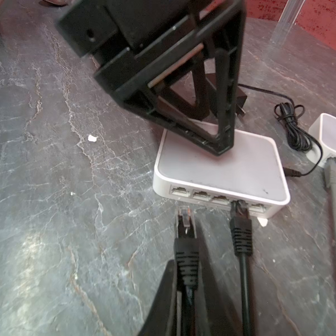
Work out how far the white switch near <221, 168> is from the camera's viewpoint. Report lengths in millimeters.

142 mm, roughly.

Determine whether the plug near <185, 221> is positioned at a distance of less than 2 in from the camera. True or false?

False

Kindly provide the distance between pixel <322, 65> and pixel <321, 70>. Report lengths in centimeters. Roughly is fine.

It's about 4 cm.

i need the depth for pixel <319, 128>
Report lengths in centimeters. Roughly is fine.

Maybe 19 cm.

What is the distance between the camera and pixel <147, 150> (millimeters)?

Pixel <147, 150> sits about 174 mm away.

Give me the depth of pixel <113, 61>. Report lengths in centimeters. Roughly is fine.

Looks like 8 cm.

